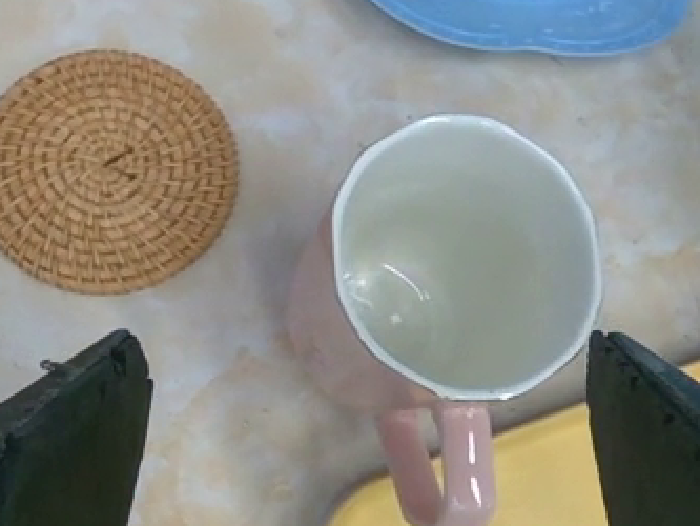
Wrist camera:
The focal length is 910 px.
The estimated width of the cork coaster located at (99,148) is 9.8 cm.
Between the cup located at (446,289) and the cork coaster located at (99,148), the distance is 14.4 cm.
